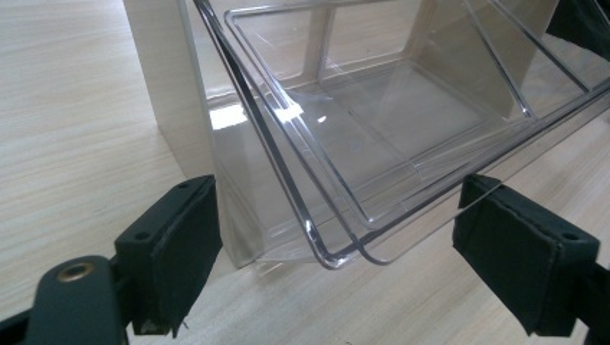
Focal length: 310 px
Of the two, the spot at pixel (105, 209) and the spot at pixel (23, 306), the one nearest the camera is the spot at pixel (23, 306).
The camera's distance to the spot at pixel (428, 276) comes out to 6.6 inches.
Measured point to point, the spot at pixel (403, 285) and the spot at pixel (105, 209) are 6.4 inches apart.
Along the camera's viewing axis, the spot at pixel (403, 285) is 6.4 inches out.
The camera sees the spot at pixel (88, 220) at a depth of 6.4 inches.
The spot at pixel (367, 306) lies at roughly 6.0 inches from the camera.
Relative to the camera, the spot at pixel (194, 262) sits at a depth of 3.2 inches.
